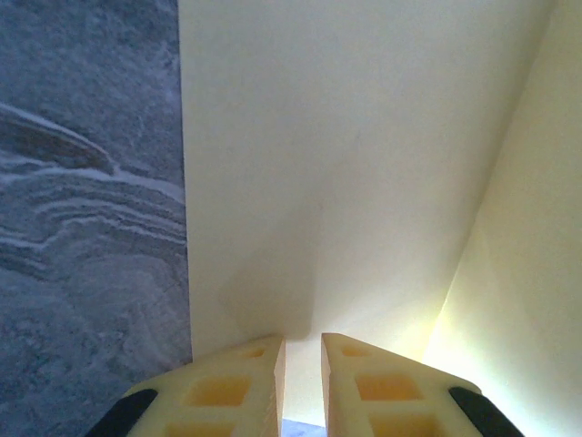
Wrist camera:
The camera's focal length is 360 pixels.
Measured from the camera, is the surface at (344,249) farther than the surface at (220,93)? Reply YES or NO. YES
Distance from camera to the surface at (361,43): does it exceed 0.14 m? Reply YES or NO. NO
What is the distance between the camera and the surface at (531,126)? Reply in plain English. The distance from the camera to the surface at (531,126) is 0.07 m.
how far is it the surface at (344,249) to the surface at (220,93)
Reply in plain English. Straight-line distance, the surface at (344,249) to the surface at (220,93): 0.04 m.
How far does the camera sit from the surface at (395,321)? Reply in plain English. The camera sees the surface at (395,321) at a depth of 0.11 m.
